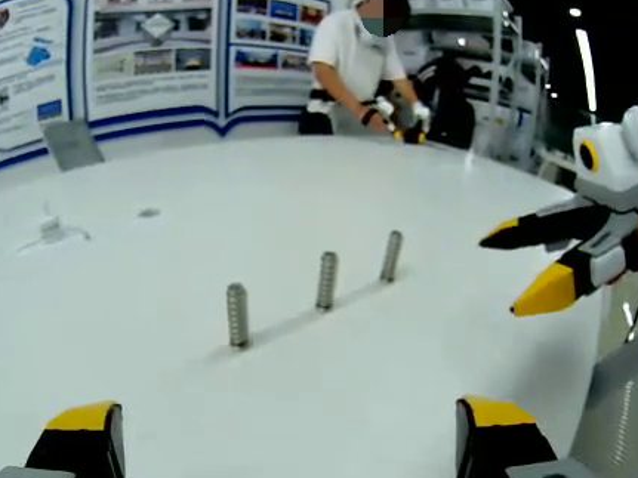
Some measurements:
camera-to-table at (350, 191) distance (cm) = 63.9
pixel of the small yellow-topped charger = No small yellow-topped charger visible.
